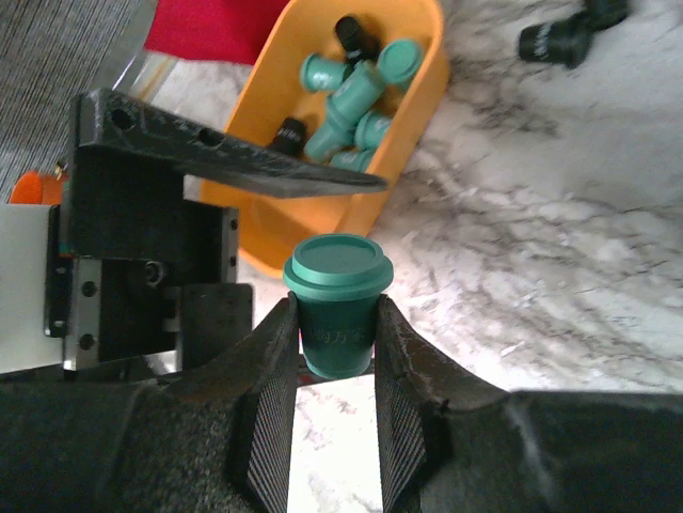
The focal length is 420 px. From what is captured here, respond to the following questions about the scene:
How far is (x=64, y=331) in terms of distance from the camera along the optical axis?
0.157 m

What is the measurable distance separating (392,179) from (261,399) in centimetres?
28.7

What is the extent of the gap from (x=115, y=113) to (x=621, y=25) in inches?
13.13

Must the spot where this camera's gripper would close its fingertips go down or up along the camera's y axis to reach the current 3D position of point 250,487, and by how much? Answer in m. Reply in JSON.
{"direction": "down", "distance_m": 0.019}

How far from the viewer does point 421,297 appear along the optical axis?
334mm

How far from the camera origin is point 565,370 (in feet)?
0.908

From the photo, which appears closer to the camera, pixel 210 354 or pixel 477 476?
pixel 477 476

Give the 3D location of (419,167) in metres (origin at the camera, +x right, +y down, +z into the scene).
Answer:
(0.064, -0.077, 0.353)

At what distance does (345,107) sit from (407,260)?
13.4 centimetres

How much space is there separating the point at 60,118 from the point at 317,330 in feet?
2.161

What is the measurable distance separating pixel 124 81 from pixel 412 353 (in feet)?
2.132

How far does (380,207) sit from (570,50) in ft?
0.570

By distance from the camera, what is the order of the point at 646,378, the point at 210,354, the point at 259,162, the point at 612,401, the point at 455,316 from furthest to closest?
the point at 455,316
the point at 646,378
the point at 210,354
the point at 259,162
the point at 612,401

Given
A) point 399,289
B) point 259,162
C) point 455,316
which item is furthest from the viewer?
point 399,289

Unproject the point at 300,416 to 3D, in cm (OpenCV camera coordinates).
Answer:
(-3.9, 14.0, 37.3)

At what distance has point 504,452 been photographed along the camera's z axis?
0.034m

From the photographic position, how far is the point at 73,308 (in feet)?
0.515

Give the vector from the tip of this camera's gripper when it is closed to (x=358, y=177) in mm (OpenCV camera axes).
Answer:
(12, -54, 39)

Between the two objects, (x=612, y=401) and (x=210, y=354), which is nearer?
(x=612, y=401)

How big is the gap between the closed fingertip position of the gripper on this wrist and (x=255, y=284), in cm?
28.3

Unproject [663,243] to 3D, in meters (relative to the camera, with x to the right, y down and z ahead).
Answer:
(0.201, -0.010, 0.262)

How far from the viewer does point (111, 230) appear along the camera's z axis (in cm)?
15.9

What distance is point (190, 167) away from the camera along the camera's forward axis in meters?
0.171

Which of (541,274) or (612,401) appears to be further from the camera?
(541,274)

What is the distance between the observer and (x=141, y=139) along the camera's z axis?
0.154 meters

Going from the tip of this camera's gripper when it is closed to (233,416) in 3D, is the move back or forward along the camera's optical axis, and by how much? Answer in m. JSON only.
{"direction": "back", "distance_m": 0.095}

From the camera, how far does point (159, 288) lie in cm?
19.4
